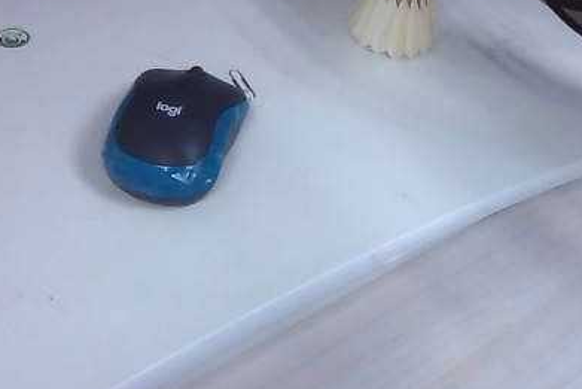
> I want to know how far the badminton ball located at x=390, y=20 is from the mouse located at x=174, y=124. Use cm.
~18.6 cm
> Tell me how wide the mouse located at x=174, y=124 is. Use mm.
~54 mm
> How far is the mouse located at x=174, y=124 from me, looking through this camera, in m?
~0.319 m
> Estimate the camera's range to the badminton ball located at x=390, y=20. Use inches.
~17.4 in
